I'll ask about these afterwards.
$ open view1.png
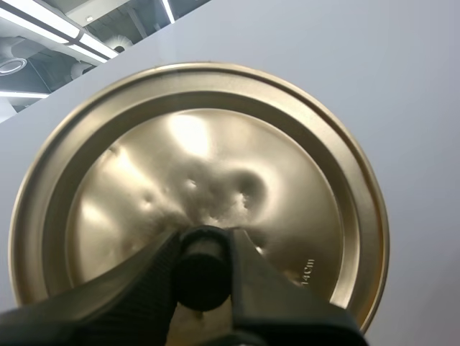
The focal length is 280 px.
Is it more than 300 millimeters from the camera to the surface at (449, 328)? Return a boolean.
True

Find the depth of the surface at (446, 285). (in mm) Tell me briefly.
It's 449 millimeters away.

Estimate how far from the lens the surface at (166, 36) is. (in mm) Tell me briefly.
400 millimeters or so.

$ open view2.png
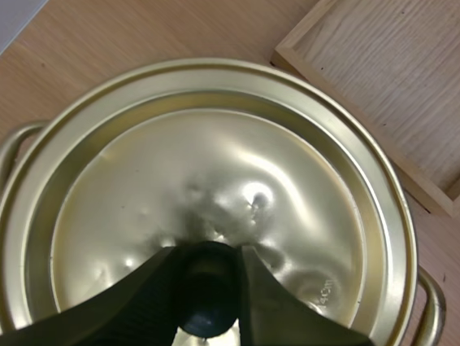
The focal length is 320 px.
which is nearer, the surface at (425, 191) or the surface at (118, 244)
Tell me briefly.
The nearer one is the surface at (118, 244).

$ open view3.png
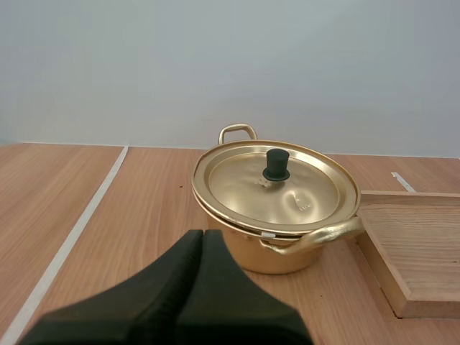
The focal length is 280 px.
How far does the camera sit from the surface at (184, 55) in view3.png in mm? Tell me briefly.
407 millimeters from the camera.

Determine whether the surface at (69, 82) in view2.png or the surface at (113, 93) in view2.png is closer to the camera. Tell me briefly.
The surface at (113, 93) in view2.png is in front.

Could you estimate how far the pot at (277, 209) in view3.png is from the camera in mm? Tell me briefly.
Estimated at 246 millimeters.

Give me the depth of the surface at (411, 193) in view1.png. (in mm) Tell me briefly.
399 millimeters, roughly.

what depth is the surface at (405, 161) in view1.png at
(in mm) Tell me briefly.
Depth: 392 millimeters.

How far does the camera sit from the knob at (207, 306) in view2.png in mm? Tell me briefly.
About 108 millimeters from the camera.

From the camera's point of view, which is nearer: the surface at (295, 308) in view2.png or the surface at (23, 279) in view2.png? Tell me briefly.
The surface at (295, 308) in view2.png is nearer.

